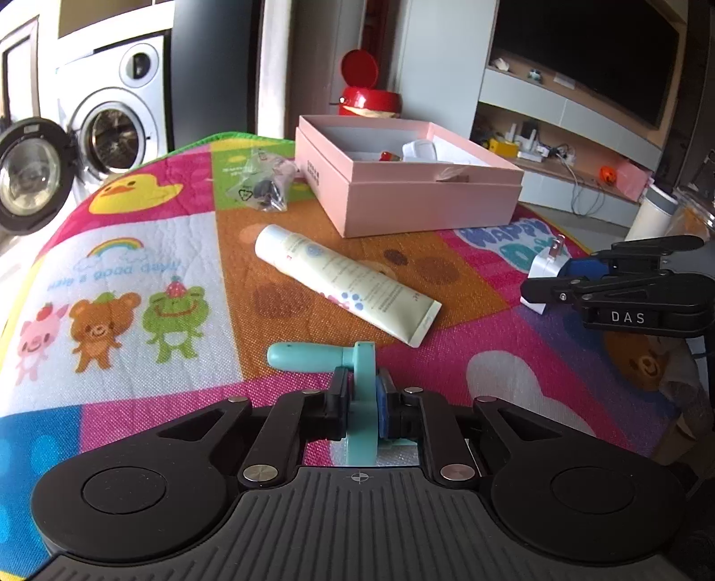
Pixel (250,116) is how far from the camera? It's roughly 107.4 cm from the lens.
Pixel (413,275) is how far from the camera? It's roughly 25.3 cm from the lens.
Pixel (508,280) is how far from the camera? It's roughly 26.3 cm from the lens.
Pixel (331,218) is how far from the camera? It's roughly 29.9 cm from the lens.
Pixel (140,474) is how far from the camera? It's roughly 5.0 cm from the lens.
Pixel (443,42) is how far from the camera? It's roughly 126.0 cm from the lens.
